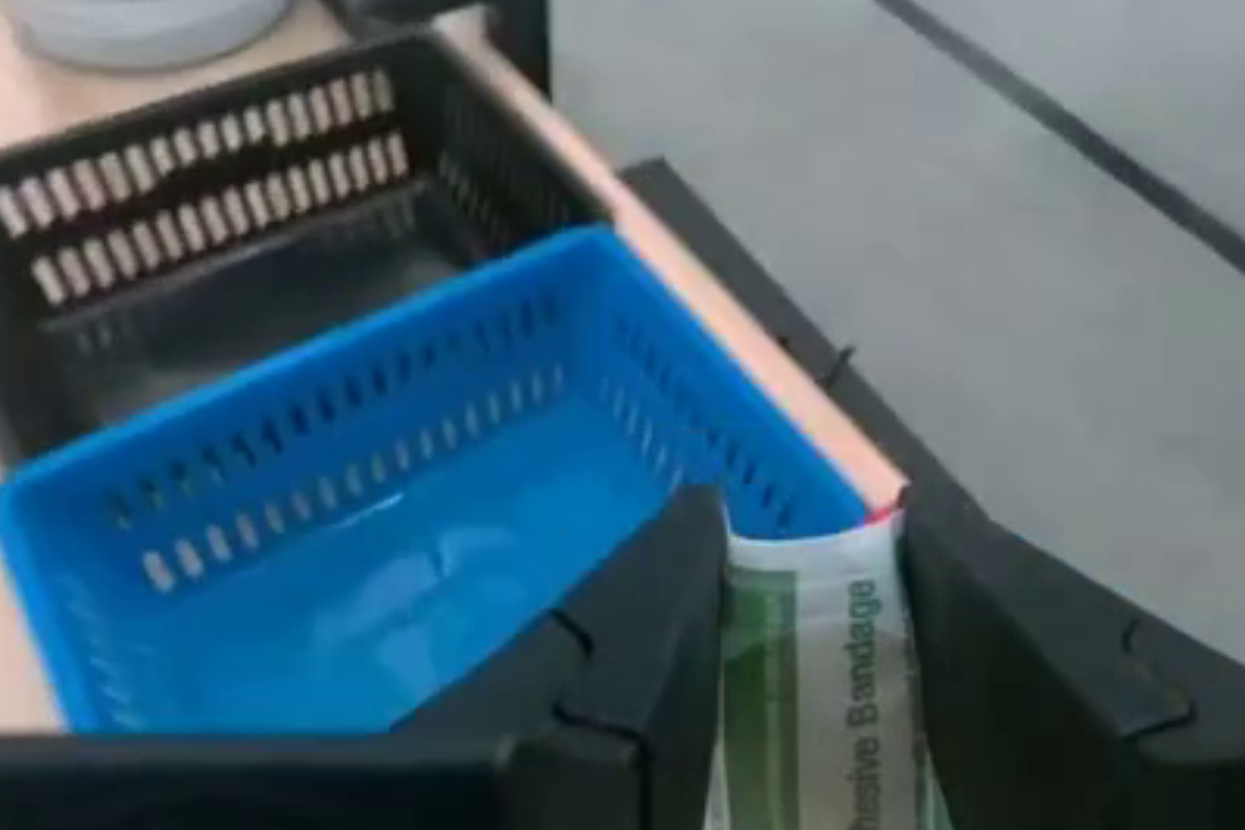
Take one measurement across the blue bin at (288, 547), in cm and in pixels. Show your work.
Real size ≈ 15.4 cm
Edge pixels: (46, 664), (734, 368)
Size in pixels = √((734 - 46)² + (664 - 368)²) = 749 px
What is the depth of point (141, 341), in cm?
30.4
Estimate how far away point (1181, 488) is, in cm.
141.7
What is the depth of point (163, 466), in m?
0.228
